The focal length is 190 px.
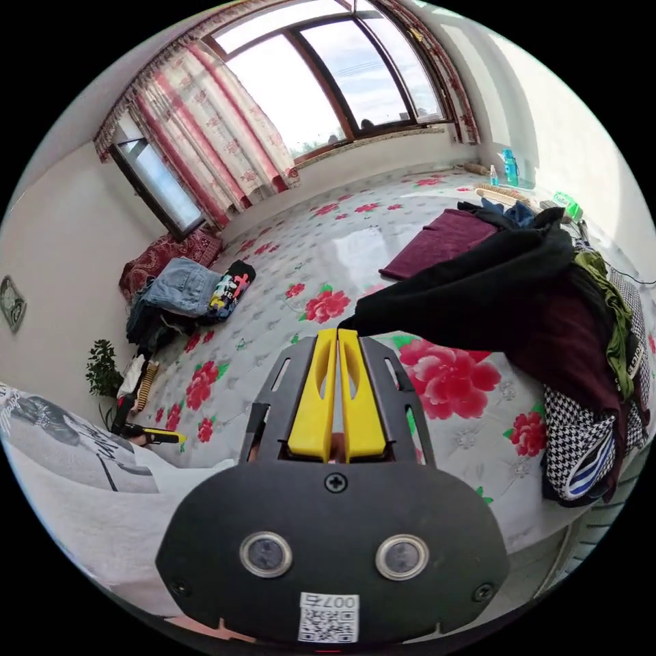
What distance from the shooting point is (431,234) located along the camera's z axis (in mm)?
690

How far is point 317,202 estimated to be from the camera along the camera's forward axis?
1.71m

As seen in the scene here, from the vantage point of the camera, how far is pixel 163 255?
1.56 m

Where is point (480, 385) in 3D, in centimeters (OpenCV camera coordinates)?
(33.2, 11.2, 33.2)

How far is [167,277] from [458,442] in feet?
4.80

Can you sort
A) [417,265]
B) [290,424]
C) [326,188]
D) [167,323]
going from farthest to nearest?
[326,188]
[167,323]
[417,265]
[290,424]

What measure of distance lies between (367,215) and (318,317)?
33.28 inches

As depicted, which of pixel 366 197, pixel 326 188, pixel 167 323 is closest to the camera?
pixel 167 323

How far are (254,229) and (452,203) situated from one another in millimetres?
2071

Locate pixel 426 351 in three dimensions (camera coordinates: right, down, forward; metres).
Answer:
(0.243, 0.045, 0.439)

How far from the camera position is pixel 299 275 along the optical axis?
0.91 metres

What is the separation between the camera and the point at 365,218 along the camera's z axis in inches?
41.35

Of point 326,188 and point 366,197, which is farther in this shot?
point 326,188

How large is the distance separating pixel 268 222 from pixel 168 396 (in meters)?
2.01

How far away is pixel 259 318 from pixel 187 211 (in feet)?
7.91

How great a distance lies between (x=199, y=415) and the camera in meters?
0.62

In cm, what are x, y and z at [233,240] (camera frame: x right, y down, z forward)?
(-123.5, -120.9, 217.0)

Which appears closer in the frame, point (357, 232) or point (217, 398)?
point (217, 398)

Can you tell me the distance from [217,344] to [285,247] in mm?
804

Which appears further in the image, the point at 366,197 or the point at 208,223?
the point at 208,223

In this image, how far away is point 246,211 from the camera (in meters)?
1.87

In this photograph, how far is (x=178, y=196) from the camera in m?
1.65

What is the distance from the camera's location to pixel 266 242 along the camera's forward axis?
1.54 meters
